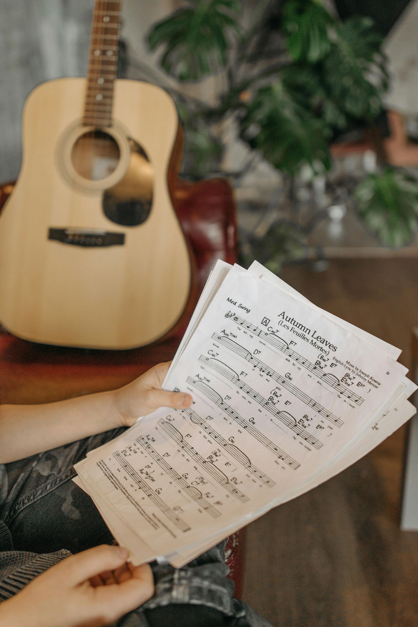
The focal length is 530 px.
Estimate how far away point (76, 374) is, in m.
0.94
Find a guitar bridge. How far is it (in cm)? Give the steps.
Location: (86, 237)
Endpoints: (48, 234), (124, 240)
Size in the image = sqrt((124 - 48)^2 + (240 - 234)^2) = 76 px
Actual size ≈ 16.0 cm
Distance from the camera = focal length * actual size / size in the image = 530 * 16.0 / 76 = 111.6 cm
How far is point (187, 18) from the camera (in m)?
1.61
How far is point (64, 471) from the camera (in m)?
0.75
